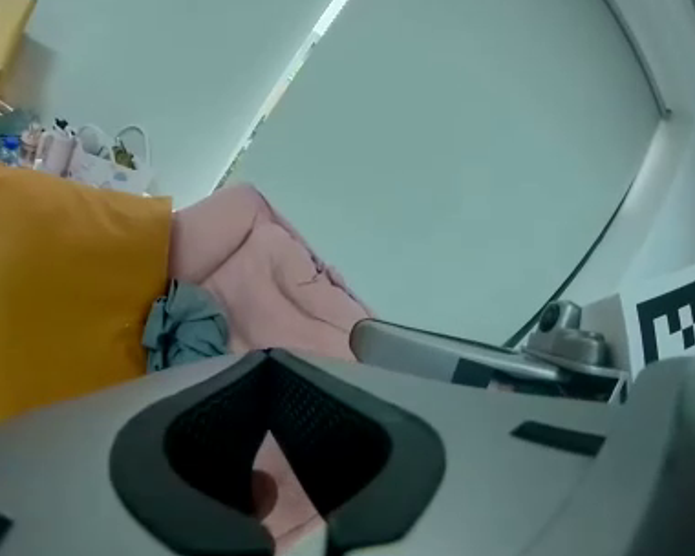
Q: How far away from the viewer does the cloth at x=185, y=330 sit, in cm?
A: The depth is 42.3 centimetres.
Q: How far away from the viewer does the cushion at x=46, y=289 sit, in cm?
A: The depth is 22.0 centimetres.
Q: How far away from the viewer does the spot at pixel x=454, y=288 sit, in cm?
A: The depth is 132.8 centimetres.
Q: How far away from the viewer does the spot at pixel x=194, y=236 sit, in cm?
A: The depth is 51.6 centimetres.
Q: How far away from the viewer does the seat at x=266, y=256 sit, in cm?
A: The depth is 57.2 centimetres.
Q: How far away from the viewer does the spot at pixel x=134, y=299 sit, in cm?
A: The depth is 36.4 centimetres.
